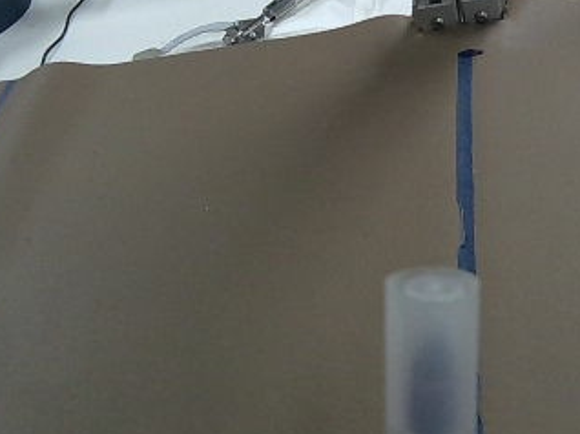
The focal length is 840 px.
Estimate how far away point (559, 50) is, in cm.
58.5
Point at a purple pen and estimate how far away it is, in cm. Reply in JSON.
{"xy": [431, 305], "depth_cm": 15.4}
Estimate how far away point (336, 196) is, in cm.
53.0
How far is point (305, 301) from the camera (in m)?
0.471
